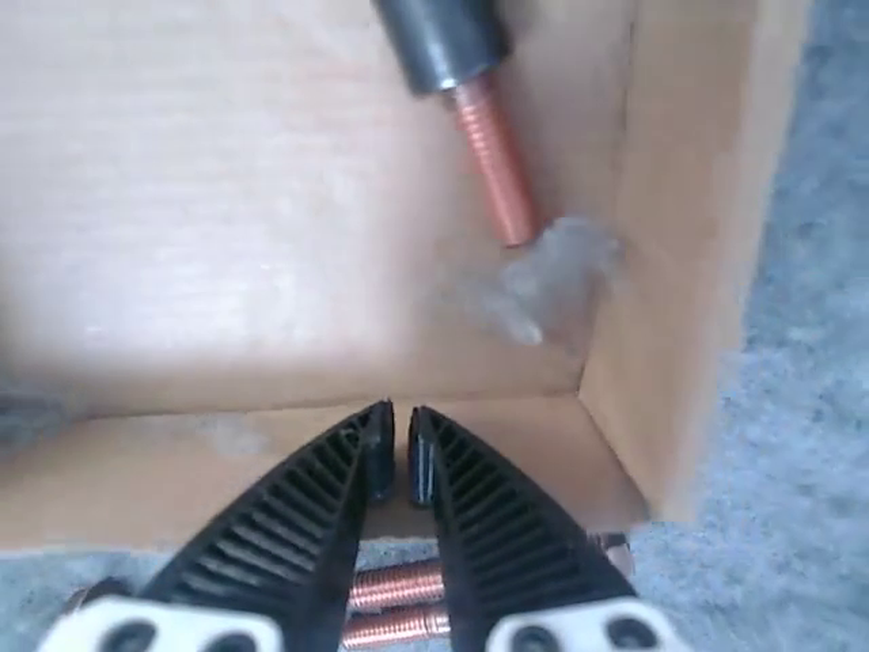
(1) For the copper bolt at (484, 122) to reach the brown cardboard box at (242, 227), which vertical direction in the image does it need to move?
[A] down
[B] up
Solution: A
(2) Someone wants to drag the copper bolt to the brown cardboard box at (242, 227). Do they drag it right or left in the picture?
[A] left
[B] right
Solution: A
